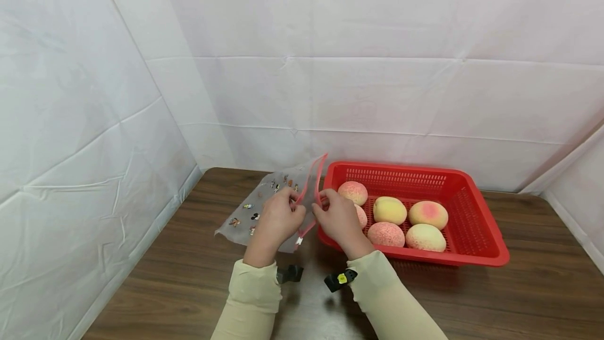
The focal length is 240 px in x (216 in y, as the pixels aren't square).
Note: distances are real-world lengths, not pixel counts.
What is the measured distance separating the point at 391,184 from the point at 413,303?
345 millimetres

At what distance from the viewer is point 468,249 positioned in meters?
0.507

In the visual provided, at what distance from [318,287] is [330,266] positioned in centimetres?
6.2

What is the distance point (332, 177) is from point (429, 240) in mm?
261

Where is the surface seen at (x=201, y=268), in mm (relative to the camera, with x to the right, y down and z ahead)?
(-232, 238, 522)

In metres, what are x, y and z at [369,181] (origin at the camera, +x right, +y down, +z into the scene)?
(0.170, 0.031, 0.636)

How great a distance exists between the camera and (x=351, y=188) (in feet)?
1.968

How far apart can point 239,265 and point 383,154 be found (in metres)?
0.489

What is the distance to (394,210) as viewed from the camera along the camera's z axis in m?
0.552

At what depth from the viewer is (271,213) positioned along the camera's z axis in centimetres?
39.0

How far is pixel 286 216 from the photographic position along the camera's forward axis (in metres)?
0.390

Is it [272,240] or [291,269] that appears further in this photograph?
[291,269]

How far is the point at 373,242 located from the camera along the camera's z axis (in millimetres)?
510

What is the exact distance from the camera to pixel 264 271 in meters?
0.353

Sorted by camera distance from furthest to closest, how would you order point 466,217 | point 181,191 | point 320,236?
point 181,191 > point 466,217 > point 320,236

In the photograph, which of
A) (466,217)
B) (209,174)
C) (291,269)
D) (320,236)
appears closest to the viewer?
(291,269)

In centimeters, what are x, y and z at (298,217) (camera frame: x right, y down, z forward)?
(-1.4, 8.7, 40.6)

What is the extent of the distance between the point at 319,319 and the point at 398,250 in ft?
0.689

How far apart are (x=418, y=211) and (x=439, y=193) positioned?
128mm

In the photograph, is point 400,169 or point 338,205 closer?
point 338,205

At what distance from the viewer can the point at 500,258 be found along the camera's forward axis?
1.385 feet

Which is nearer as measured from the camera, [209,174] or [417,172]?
[417,172]

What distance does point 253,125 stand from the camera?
0.631m
